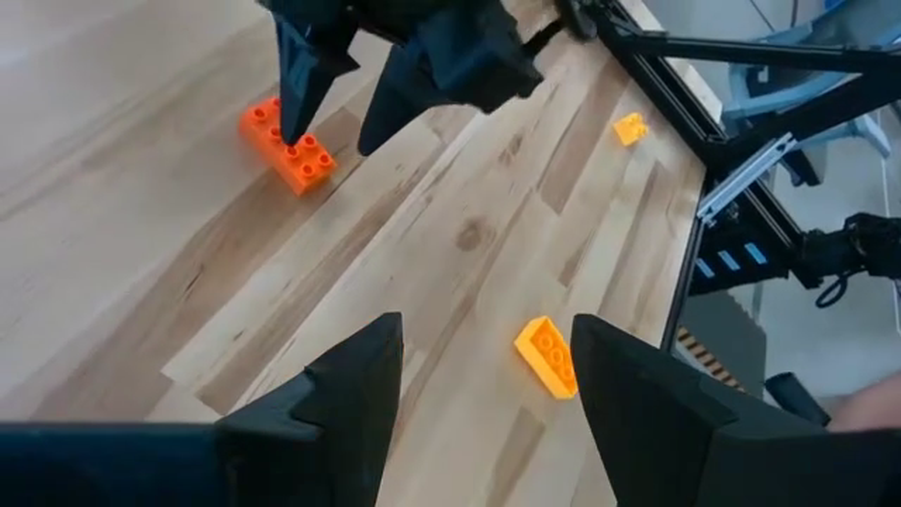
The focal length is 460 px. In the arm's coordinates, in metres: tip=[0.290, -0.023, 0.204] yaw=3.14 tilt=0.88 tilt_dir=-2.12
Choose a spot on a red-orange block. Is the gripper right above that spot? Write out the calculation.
Red-orange block: at (301, 162)
Where the gripper would land: (284, 399)
Gap right in the image ≈ -0.013 m (measured in the arm's xy plane; from this camera angle, the point appears right of the landing spot)
Gap up in the image ≈ 0.157 m
Image right, in the arm's axes = (cos(yaw), sin(yaw)) = (cos(3.14), sin(3.14)) = (-1.000, 0.002)
Image up, in the arm's axes = (-sin(yaw), cos(yaw)) = (-0.002, -1.000)
Move = gap right × image right + gap up × image up = -0.013 × (-1.000, 0.002) + 0.157 × (-0.002, -1.000) = (0.013, -0.157) m
Goal = tip + move = (0.290, -0.023) + (0.013, -0.157) = (0.303, -0.180) m
Length of the move = √(0.013² + (-0.157)²) = 0.158 m
Lined up (within 0.02 m)? 0.158 ≥ 0.02, so no
